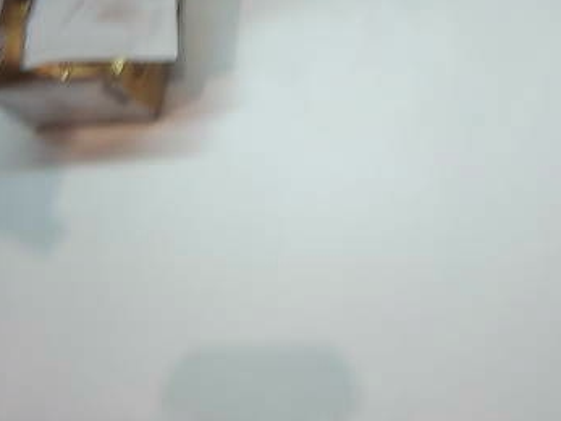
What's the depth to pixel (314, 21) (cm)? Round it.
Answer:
That's 41 cm.
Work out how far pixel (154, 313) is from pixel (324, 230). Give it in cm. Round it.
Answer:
approx 11 cm
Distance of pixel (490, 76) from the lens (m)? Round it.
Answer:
I'd say 0.35 m.
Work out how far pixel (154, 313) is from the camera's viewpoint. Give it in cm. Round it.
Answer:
Roughly 40 cm from the viewpoint.
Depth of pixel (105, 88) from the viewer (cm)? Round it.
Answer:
The camera is 41 cm from pixel (105, 88).
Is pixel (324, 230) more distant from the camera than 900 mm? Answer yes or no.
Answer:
No.
